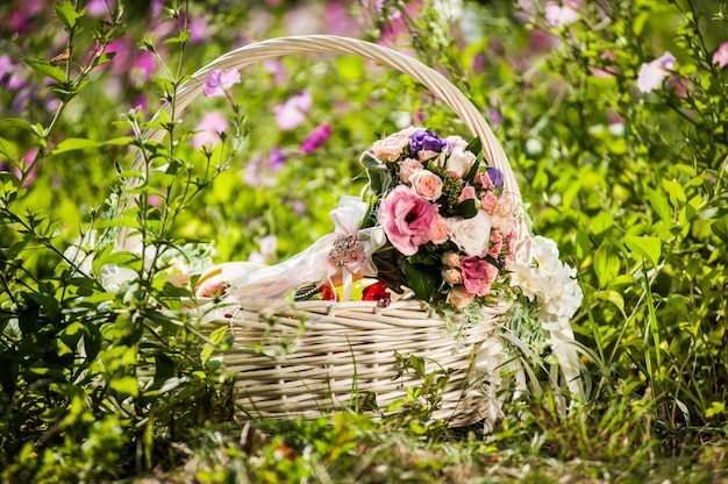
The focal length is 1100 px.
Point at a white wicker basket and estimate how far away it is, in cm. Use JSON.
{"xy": [358, 329], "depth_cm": 114.6}
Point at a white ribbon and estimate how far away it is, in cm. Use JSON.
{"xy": [316, 258], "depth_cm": 118.3}
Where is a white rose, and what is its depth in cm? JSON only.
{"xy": [471, 233], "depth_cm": 114.4}
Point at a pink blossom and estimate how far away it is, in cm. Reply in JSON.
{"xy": [406, 219], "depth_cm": 115.3}
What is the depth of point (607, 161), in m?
1.641
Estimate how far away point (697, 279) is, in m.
1.366
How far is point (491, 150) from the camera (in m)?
1.268
